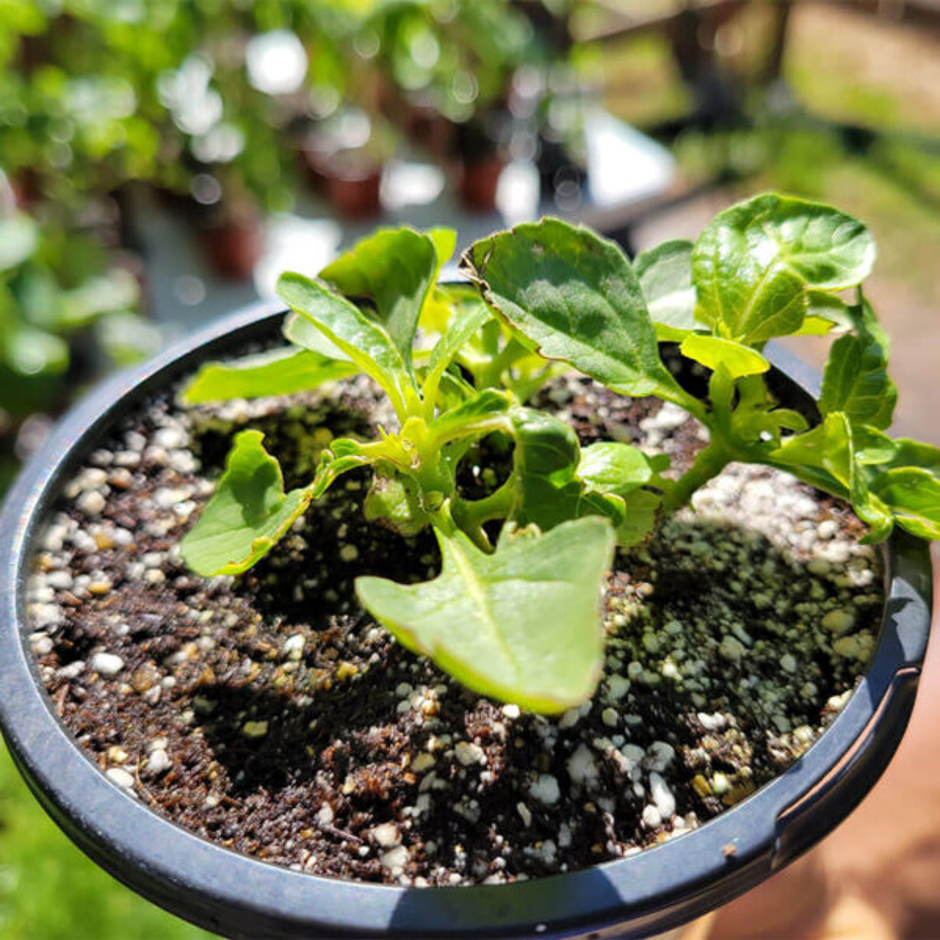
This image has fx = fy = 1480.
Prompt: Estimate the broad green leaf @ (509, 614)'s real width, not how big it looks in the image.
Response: 3.1 cm

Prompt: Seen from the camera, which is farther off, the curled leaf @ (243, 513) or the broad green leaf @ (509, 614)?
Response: The curled leaf

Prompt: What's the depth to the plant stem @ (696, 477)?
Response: 26.6 cm

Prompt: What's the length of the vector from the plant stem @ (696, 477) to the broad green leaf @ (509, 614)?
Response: 6.8 cm

